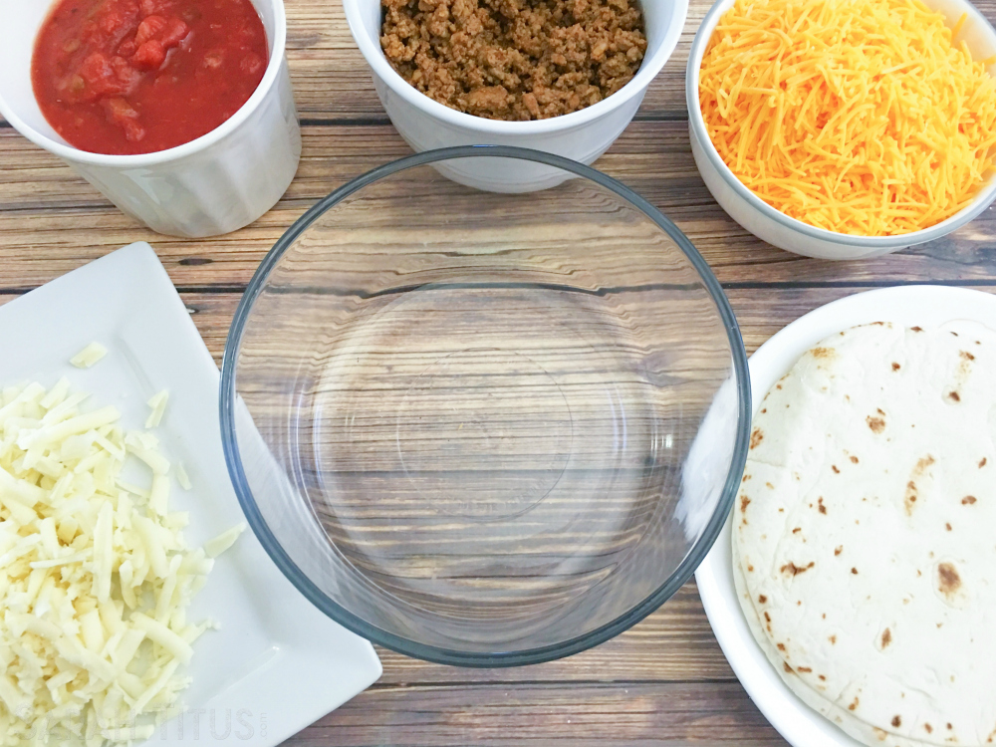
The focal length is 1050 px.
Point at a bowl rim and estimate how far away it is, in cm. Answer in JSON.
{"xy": [398, 639], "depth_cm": 38.4}
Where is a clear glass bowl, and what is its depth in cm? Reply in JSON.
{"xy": [484, 409], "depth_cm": 46.2}
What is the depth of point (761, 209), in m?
0.434
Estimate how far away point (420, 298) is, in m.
0.474
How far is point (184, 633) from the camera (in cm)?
42.2
